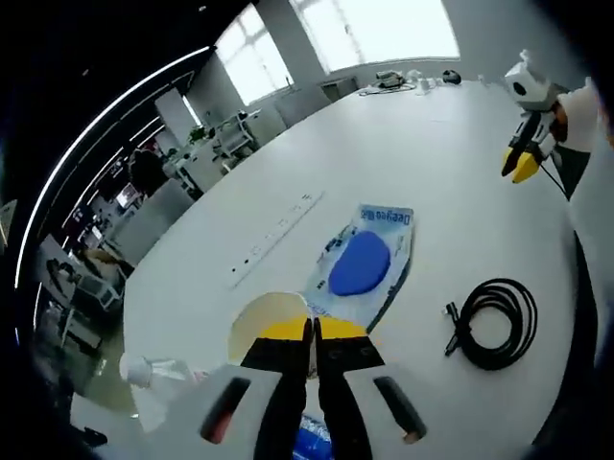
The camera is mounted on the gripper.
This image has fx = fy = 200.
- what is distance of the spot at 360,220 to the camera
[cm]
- 33.4 cm
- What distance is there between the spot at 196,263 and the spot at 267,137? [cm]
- 314.9 cm
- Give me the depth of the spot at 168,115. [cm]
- 374.2 cm
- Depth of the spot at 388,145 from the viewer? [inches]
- 19.9 in
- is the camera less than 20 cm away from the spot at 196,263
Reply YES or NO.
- NO
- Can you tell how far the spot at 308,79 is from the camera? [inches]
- 93.1 in
